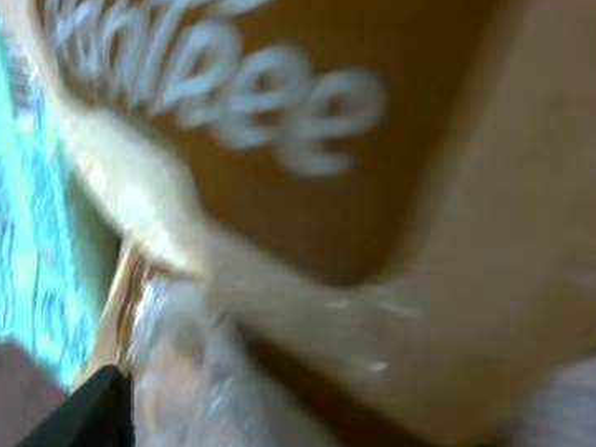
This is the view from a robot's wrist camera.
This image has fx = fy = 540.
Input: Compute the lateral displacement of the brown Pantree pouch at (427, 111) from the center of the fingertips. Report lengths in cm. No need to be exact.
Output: Right: 3 centimetres.
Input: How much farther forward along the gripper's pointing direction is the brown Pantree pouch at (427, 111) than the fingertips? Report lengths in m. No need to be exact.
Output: Around 0.02 metres.
